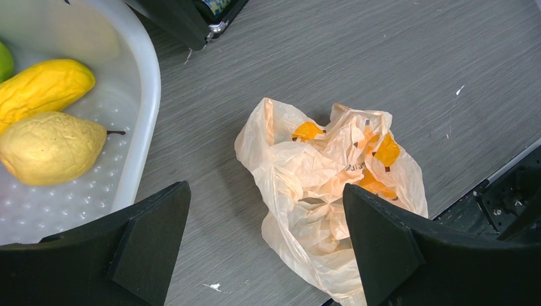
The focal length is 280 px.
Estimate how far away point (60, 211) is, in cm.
29.9
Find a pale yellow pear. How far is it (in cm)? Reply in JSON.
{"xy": [48, 146], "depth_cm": 24.2}
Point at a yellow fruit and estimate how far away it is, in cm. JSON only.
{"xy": [44, 86], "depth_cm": 27.4}
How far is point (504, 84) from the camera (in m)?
0.498
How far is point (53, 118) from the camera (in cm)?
25.3
